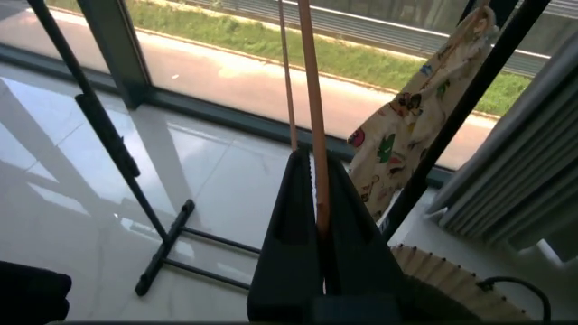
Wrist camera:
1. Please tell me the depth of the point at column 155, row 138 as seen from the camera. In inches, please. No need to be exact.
about 49 in
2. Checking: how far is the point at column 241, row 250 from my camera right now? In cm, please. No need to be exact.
about 100 cm
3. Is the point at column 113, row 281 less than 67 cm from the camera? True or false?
false
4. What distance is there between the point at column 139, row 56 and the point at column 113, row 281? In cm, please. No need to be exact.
about 87 cm
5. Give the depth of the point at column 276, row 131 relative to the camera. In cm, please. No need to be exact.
about 127 cm
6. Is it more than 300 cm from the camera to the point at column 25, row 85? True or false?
false
